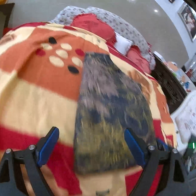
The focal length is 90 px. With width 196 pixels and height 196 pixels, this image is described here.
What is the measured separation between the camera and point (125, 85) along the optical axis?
10.47 inches

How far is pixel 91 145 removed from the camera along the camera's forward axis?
10.7 centimetres

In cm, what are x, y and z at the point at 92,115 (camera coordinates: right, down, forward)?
(-0.8, 2.7, 14.2)

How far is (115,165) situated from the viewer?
10.6 cm

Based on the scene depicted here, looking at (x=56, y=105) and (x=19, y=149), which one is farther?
(x=56, y=105)

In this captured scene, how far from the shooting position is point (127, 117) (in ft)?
0.556

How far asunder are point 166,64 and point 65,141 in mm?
1696

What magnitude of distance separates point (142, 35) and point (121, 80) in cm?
132.9

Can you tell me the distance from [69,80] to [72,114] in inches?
3.08

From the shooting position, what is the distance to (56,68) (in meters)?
0.183

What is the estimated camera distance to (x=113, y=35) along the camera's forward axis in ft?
2.072

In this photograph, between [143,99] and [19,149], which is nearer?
[19,149]

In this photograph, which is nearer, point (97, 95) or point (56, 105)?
point (56, 105)

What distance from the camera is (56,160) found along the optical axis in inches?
3.48

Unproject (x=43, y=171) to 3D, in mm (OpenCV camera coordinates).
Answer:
(-66, 90, 70)

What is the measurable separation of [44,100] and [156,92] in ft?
1.739

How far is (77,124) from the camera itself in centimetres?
12.4
